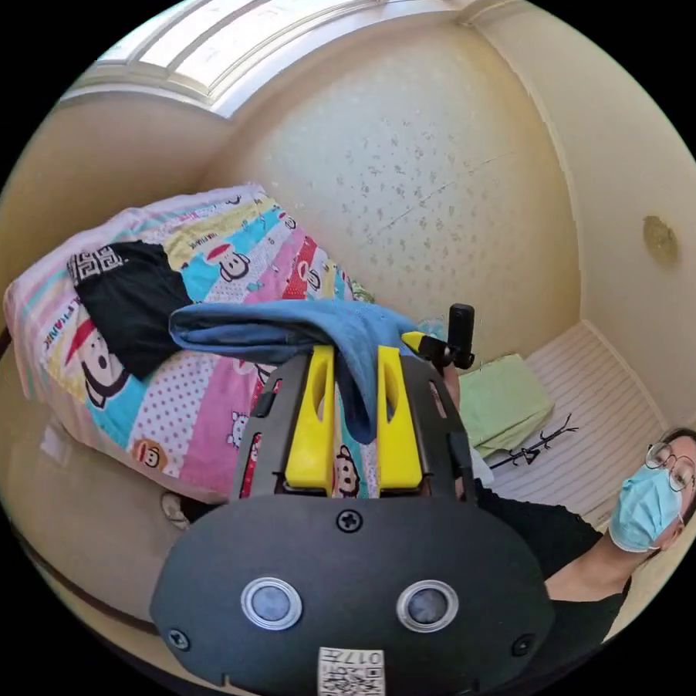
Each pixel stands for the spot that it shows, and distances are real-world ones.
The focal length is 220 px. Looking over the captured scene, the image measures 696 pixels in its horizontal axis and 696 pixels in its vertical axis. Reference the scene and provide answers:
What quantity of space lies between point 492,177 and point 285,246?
1.575 metres

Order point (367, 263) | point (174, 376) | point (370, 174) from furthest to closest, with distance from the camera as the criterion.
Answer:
point (367, 263) → point (370, 174) → point (174, 376)

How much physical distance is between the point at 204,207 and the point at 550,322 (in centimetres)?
319.7

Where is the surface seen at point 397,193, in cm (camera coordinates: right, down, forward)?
(33.1, -107.8, 127.4)

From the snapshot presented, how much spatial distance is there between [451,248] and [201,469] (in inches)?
74.56

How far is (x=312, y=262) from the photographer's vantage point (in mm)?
1238

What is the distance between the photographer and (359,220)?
1.408m

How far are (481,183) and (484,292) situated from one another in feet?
3.147

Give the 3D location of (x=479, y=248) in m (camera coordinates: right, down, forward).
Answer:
(1.060, -0.817, 1.476)

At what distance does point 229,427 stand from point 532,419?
2.520 metres

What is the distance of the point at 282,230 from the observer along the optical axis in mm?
1118

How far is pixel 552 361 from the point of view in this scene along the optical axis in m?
1.955

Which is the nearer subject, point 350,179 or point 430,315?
point 350,179

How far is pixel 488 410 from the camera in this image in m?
1.975

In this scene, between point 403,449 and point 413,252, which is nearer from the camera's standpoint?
point 403,449

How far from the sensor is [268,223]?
1034mm

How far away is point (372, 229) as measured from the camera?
4.748ft

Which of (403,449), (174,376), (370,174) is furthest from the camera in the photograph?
(370,174)

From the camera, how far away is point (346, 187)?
1.258m

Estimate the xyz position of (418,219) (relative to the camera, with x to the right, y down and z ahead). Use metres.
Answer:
(0.503, -0.941, 1.384)

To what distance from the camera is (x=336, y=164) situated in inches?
45.57

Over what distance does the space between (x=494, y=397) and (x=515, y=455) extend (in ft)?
2.240

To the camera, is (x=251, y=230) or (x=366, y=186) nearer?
(x=251, y=230)
